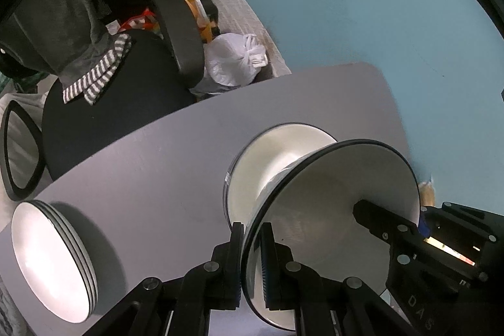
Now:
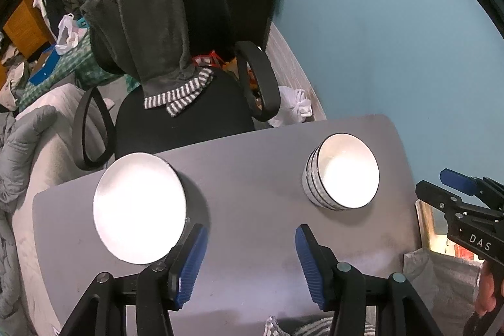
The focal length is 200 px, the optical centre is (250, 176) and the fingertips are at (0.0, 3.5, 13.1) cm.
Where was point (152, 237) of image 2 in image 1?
[77, 290]
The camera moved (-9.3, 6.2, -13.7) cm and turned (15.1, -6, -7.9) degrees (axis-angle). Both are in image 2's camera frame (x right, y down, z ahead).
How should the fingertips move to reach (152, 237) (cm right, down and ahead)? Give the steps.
Match in image 1: (77, 290)
Lens distortion: too large to triangulate
Depth by eye ≈ 28.0 cm
Right of the camera ≈ -15.6 cm
Down from the camera ≈ 9.8 cm
From the fingertips = (right, down, depth) − fingertips = (-15.6, 9.8, 28.0) − (0.0, 3.5, 13.1) = (-15.6, 6.3, 14.9) cm
If I closed now, would that point be between the fingertips? no
